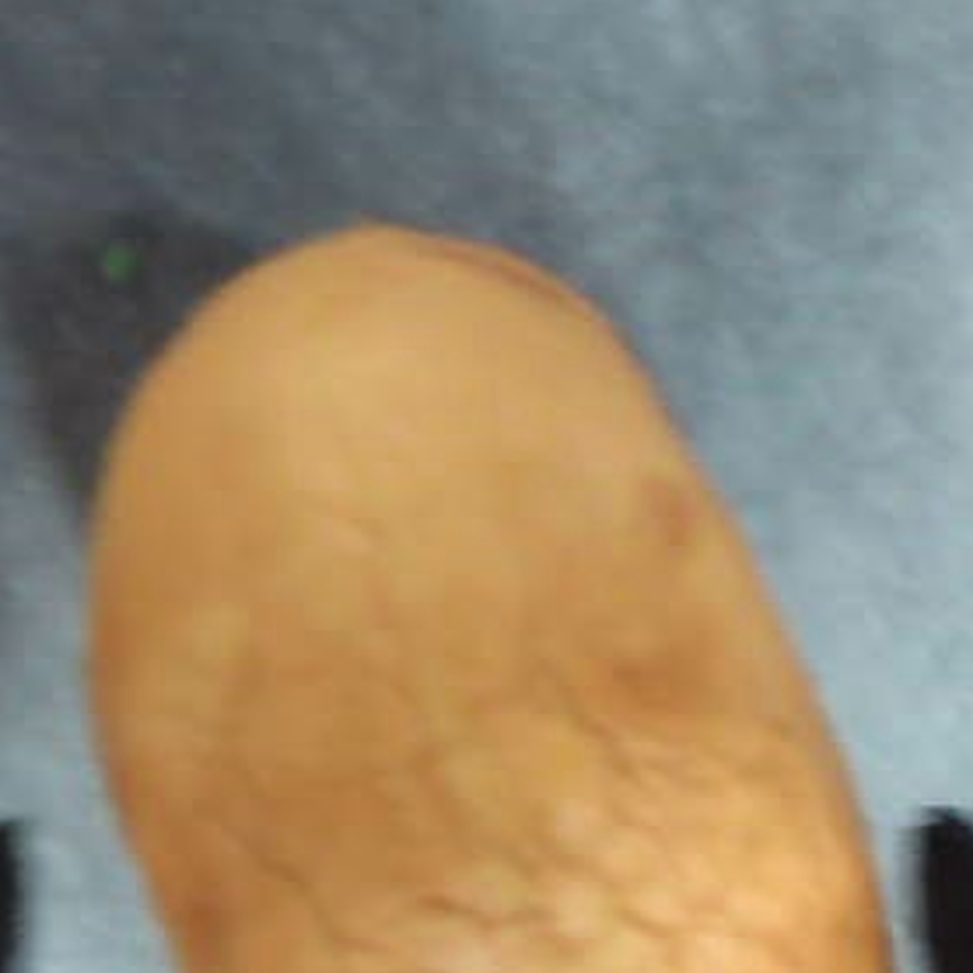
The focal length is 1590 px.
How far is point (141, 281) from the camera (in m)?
0.150
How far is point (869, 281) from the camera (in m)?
0.166
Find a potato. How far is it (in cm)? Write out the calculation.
Location: (488, 796)
Edges: (173, 937), (790, 645)
Apparent span = sqrt((790 - 173)**2 + (937 - 645)**2) = 683 px
Physical span ~ 5.1 cm
Distance from the camera = focal length * physical span / apparent span = 1590 * 5.1 / 683 = 11.9 cm
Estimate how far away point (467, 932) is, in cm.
10.9
